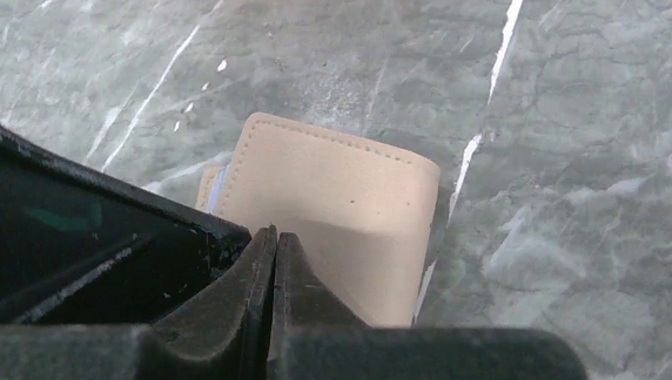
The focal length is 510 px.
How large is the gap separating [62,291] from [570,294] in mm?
116

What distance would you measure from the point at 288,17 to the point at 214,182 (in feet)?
0.201

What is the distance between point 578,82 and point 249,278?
9.9 centimetres

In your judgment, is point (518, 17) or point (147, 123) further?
point (147, 123)

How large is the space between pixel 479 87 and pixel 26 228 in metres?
0.118

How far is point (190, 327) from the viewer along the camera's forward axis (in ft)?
0.256

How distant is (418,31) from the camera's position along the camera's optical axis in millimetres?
154

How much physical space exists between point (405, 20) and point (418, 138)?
38mm

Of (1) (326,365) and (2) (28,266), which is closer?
(1) (326,365)

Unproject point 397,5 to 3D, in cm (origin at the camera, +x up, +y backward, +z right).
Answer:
(5.7, -15.8, 1.9)

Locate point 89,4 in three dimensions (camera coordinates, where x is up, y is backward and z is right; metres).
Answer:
(0.078, -0.204, -0.103)

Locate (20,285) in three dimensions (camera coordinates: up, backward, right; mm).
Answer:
(-19, -96, -63)

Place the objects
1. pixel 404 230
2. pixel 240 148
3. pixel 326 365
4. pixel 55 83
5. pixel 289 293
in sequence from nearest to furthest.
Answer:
pixel 326 365, pixel 289 293, pixel 404 230, pixel 240 148, pixel 55 83

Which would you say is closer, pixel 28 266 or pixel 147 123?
pixel 28 266

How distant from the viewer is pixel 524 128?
138 millimetres

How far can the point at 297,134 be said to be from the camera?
0.463 ft

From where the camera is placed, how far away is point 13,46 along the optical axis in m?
0.215

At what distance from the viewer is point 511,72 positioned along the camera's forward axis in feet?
0.467

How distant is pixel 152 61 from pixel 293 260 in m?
0.111

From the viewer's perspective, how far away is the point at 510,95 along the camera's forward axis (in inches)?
5.56

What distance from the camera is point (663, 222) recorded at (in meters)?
0.124

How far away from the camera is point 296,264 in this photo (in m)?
0.115

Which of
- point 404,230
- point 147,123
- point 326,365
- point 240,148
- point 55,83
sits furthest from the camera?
point 55,83
